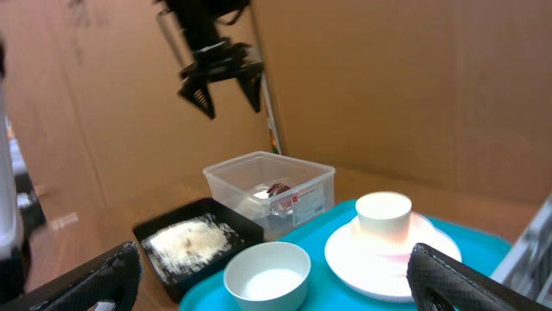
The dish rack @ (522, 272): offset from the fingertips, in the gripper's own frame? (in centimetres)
Go 24.4cm right, 14.8cm down and 13.1cm forward.

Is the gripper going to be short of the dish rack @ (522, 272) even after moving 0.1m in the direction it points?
yep

